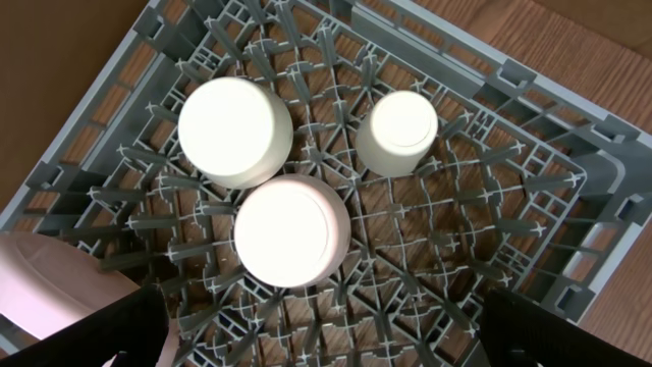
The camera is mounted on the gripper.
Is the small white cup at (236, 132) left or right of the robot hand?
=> left
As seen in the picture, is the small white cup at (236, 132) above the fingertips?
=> yes
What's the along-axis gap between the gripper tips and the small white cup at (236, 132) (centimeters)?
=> 24 centimetres
